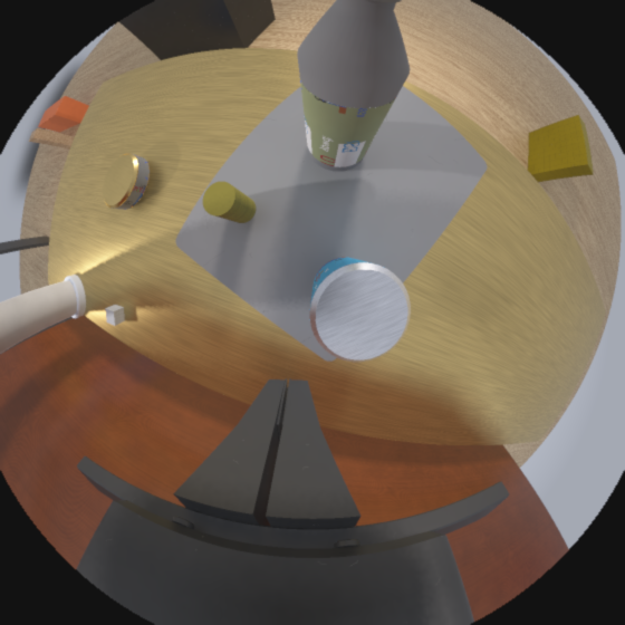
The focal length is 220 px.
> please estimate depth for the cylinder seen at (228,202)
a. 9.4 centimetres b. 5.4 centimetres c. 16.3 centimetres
c
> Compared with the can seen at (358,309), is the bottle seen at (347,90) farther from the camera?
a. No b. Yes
a
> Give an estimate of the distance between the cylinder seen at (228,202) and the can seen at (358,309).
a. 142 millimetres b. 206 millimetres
a
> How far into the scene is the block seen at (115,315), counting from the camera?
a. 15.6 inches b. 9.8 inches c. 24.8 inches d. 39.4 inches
b
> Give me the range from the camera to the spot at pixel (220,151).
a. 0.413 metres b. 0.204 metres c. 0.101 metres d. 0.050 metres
b
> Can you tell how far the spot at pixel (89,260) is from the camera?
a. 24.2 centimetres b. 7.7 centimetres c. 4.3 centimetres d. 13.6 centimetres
a
